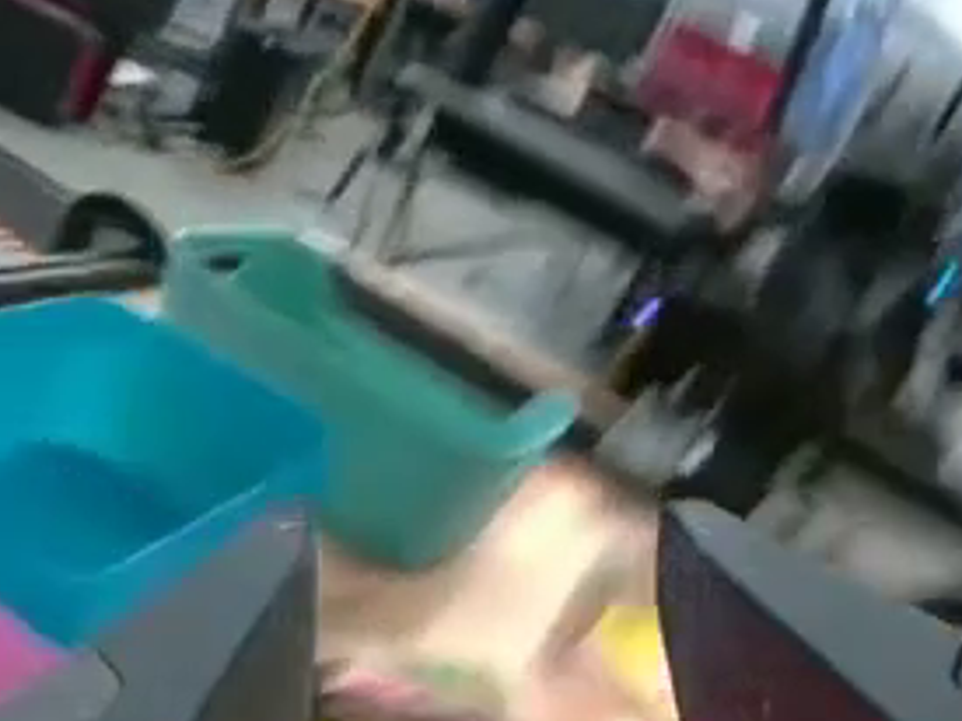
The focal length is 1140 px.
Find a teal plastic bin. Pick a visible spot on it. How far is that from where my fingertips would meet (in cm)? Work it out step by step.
Where the fingertips would meet: pixel (492, 548), depth ≈ 11.0 cm
Teal plastic bin: pixel (435, 449), depth ≈ 48.7 cm
Forward = object depth - fingertip depth = 48.7 - 11.0 = 37.7 cm
Right of the fingertips ≈ 1.0 cm
Down from the fingertips ≈ 2.4 cm
Total distance = √(forward² + right² + down²) = √(37.7² + 1.0² + 2.4²) = 37.8 cm
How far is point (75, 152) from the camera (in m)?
3.978
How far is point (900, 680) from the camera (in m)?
0.070
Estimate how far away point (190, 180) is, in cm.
426.6
